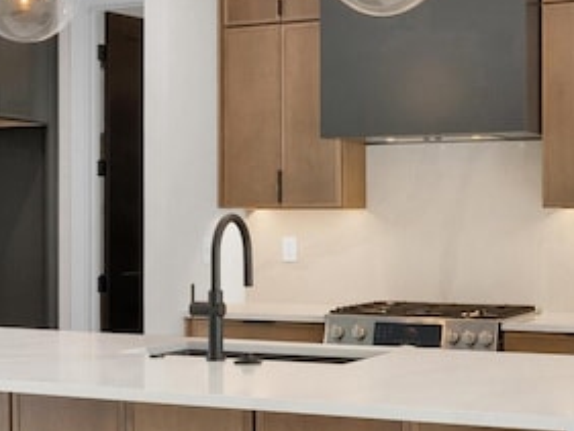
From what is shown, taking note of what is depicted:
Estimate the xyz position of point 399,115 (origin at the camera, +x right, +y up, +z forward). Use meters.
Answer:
(0.46, 0.41, 5.25)

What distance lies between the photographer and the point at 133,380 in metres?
3.01

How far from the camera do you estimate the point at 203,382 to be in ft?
9.80

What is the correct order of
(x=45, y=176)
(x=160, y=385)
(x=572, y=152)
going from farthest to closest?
(x=45, y=176), (x=572, y=152), (x=160, y=385)

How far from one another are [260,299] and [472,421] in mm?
3499

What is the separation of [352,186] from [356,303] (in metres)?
0.56

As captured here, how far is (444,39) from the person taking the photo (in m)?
5.17

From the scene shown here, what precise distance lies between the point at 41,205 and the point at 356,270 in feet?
5.37

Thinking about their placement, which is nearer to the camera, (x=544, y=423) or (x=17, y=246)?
(x=544, y=423)

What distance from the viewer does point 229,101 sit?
5.77 m

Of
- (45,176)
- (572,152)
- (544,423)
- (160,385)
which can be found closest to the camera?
(544,423)

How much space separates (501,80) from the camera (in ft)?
16.6

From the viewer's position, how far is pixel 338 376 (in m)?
3.04

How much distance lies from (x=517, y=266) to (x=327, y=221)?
3.01 ft

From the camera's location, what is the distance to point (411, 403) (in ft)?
8.68

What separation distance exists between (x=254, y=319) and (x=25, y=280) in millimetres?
1541

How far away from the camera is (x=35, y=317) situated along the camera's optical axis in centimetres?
639

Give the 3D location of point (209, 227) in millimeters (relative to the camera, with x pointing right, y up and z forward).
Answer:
(-348, -55, 5732)

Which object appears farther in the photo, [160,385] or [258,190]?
[258,190]

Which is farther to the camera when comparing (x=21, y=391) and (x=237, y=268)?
(x=237, y=268)

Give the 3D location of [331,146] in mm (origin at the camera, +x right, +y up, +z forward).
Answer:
(196, 303, 5593)

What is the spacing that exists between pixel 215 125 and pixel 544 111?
4.86 ft

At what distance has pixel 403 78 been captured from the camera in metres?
5.24
